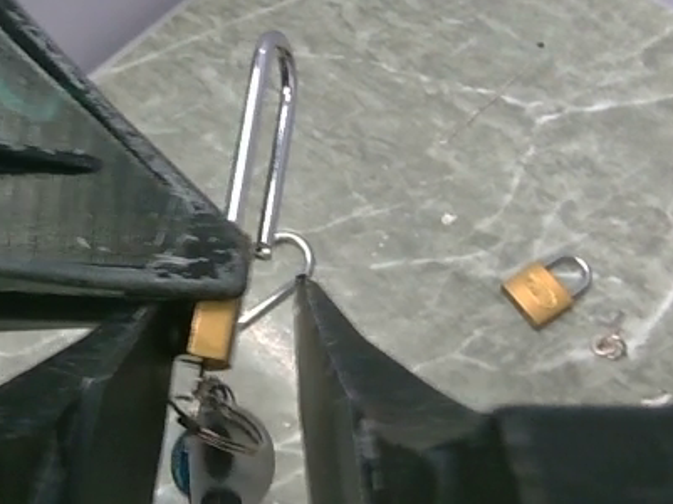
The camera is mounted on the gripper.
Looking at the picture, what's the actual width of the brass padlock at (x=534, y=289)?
~0.036m
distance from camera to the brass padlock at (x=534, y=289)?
~0.442m
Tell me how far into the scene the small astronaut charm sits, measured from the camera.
~0.143m
